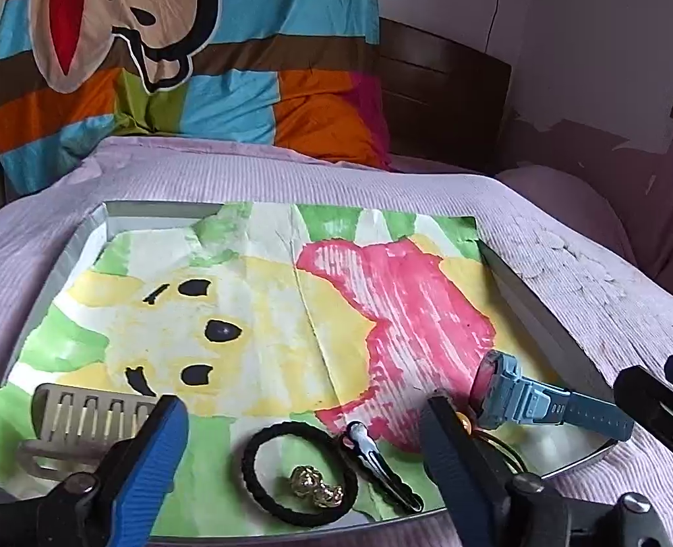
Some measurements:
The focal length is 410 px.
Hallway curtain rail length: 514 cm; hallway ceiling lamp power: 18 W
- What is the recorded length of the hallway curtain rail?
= 514 cm
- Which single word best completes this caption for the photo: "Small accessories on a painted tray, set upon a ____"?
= Bed
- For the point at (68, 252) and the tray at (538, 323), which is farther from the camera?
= tray at (538, 323)
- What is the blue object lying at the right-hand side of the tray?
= A wristwatch
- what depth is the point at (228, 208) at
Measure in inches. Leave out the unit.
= 12.4
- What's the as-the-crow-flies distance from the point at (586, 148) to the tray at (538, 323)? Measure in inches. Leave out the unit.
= 48.3
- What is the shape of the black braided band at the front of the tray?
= It forms a rounded loop.
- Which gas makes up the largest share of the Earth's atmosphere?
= Nitrogen
